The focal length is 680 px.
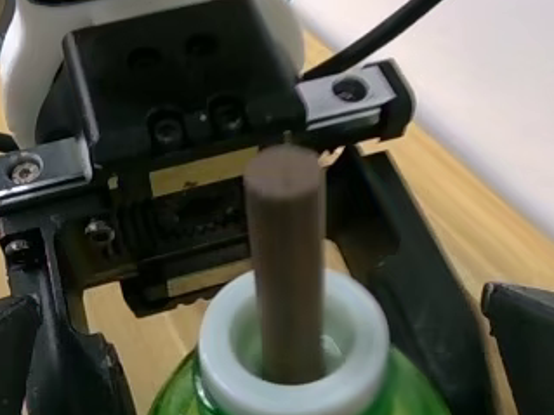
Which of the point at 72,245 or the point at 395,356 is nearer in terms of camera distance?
the point at 395,356

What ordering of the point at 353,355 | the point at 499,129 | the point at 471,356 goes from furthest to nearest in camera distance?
the point at 499,129 → the point at 471,356 → the point at 353,355

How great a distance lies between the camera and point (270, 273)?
2.73 inches

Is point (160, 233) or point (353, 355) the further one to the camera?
point (160, 233)

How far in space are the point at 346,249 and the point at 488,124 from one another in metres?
0.30

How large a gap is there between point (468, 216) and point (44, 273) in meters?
0.30

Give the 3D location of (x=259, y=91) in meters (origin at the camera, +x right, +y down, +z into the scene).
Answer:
(-0.003, -0.020, 0.118)

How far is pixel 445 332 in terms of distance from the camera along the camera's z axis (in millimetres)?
110

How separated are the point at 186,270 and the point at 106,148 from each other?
0.124 feet

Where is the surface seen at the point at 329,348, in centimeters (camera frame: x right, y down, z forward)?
(0.6, 1.7, 8.3)

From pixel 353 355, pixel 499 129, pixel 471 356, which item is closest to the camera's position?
pixel 353 355

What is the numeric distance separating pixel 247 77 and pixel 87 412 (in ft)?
0.20

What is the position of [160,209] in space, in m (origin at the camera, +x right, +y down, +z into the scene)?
(-0.022, 0.000, 0.128)

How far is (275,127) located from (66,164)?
3.6 centimetres

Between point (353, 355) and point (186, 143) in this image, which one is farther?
point (186, 143)

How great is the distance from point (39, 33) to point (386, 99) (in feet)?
0.20

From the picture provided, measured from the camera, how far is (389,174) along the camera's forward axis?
5.14 inches

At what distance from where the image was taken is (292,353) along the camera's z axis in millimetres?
77

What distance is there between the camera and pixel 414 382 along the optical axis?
0.302ft

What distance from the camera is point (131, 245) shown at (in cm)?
12.8

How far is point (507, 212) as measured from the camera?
1.232ft

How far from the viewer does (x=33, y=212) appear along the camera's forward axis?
0.374 feet

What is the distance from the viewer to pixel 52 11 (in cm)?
11.6
